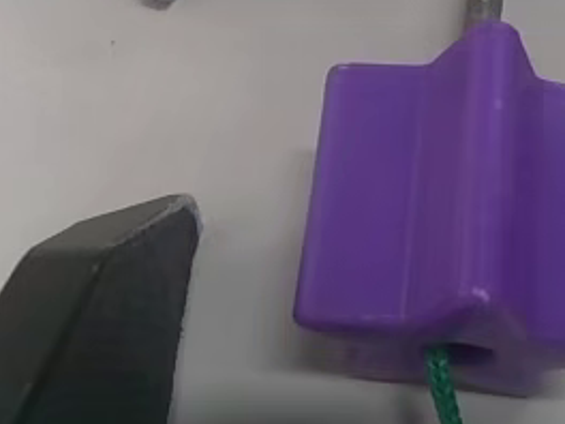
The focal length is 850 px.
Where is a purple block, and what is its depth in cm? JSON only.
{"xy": [467, 206], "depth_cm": 7.4}
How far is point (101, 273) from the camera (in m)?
0.074
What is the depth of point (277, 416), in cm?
9.2
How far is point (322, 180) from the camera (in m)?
0.085
